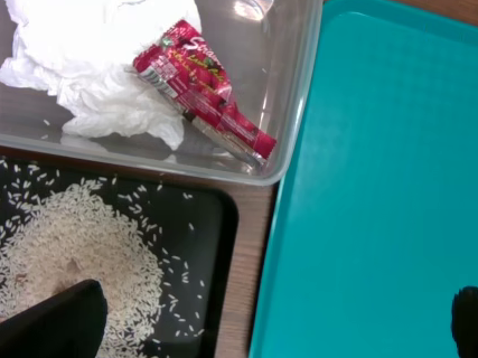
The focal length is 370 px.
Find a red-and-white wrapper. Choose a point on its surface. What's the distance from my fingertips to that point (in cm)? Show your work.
Where the fingertips would meet: pixel (276, 301), depth ≈ 9.5 cm
Red-and-white wrapper: pixel (179, 65), depth ≈ 29.3 cm
Forward = object depth - fingertip depth = 29.3 - 9.5 = 19.8 cm
Right of the fingertips ≈ -8.0 cm
Down from the fingertips ≈ -12.0 cm
Straight-line distance = √(forward² + right² + down²) = √(19.8² + (-8.0)² + (-12.0)²) = 24.5 cm
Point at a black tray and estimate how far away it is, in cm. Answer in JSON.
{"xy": [181, 206], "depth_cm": 33.7}
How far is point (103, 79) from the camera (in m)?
0.298
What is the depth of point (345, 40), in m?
0.363
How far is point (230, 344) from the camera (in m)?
0.354
